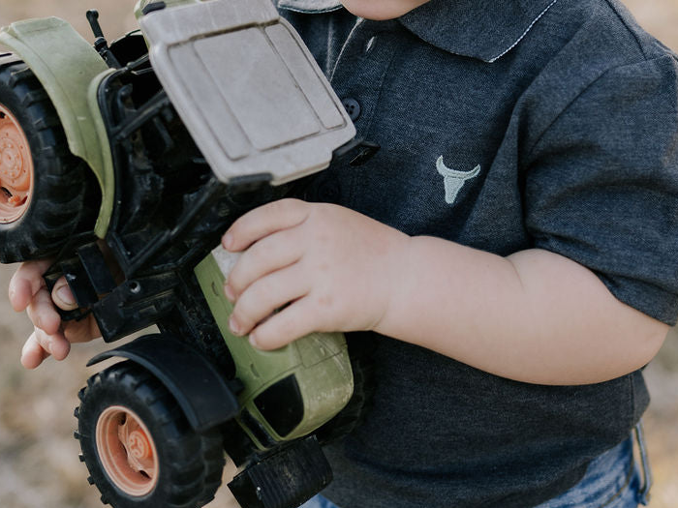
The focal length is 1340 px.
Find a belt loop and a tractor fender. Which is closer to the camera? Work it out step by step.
Belt loop: at (645, 465), depth: about 76.1 cm
Tractor fender: at (69, 90), depth: about 54.0 cm
Depths: 54.0 < 76.1
Closer to the camera: tractor fender
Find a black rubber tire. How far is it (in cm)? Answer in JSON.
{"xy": [49, 163], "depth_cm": 53.4}
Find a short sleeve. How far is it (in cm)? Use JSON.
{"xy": [628, 184], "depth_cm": 58.7}
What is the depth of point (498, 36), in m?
0.607
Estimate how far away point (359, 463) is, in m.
0.700
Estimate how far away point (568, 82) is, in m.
0.585
